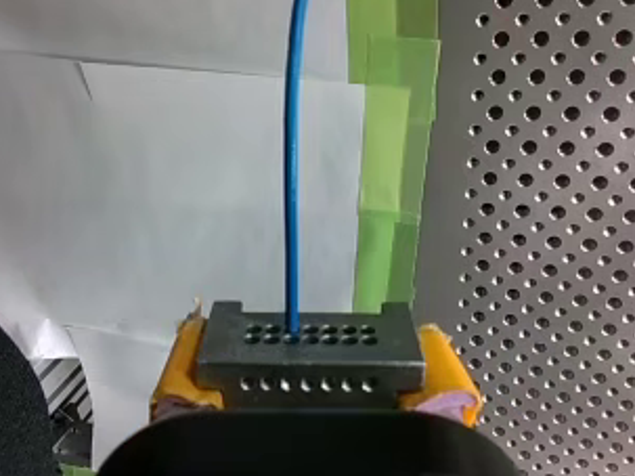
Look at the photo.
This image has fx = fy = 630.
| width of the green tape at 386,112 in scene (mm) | 24 |
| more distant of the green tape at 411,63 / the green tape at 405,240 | green tape at 405,240 |
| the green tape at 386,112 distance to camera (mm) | 377 |
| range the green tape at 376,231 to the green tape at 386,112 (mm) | 81 |
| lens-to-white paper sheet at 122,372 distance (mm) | 595 |
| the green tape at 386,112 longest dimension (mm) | 79 |
